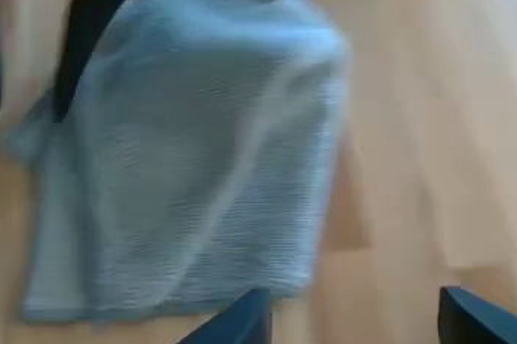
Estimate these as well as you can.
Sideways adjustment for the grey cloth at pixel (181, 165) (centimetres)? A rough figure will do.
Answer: 8 cm left
